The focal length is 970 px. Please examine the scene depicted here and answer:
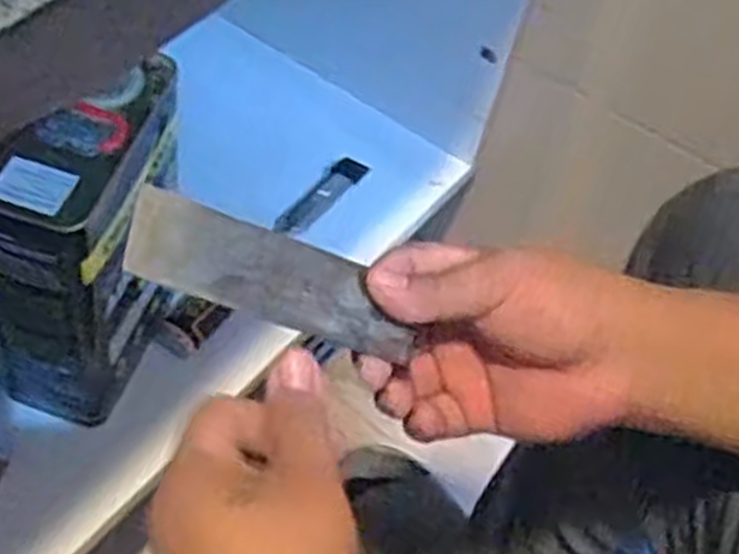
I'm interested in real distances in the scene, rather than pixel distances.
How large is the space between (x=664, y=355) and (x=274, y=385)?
16.1 centimetres

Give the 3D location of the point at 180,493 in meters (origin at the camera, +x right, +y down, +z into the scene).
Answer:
(-0.067, 0.077, 0.337)

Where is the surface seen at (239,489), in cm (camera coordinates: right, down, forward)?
(-4.6, 7.5, 33.5)

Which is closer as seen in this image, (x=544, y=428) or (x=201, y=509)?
(x=201, y=509)

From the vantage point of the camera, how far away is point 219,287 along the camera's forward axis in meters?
0.393

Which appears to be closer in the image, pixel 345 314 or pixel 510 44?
pixel 345 314

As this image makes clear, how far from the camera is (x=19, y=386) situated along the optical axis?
0.759 m

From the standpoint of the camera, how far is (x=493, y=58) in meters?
0.914

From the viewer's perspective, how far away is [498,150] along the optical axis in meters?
0.986

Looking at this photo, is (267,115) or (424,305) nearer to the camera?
(424,305)

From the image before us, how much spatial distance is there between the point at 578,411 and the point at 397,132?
607 millimetres

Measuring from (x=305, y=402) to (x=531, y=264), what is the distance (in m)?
0.121

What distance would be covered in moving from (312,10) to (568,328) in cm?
56.6

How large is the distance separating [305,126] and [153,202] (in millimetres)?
612

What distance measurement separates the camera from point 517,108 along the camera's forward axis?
3.114 ft

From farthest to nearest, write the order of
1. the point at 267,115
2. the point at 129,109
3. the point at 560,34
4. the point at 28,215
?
the point at 267,115 > the point at 560,34 > the point at 129,109 > the point at 28,215

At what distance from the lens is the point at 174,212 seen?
0.394 metres

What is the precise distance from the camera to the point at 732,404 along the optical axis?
41.0 cm

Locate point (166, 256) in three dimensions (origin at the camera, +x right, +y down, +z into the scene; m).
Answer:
(-0.082, -0.008, 0.383)

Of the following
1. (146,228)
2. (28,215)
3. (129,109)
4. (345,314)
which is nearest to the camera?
(146,228)

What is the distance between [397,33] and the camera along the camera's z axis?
0.912 m

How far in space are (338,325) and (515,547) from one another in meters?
0.343

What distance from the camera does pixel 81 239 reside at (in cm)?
56.7
